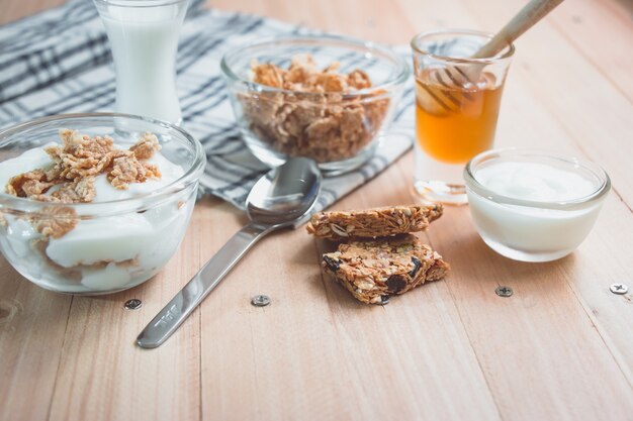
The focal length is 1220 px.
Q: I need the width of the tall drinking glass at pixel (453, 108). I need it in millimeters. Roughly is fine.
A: Roughly 41 millimetres
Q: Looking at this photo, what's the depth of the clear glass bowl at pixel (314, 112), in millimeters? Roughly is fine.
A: Roughly 624 millimetres
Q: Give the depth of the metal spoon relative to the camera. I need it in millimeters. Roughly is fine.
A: Roughly 590 millimetres
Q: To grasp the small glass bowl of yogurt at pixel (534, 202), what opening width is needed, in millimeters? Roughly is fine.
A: Roughly 62 millimetres
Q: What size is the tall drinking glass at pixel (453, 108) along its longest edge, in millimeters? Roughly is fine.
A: Roughly 86 millimetres
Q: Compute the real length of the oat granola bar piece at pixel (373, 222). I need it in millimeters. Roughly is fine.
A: Roughly 62 millimetres
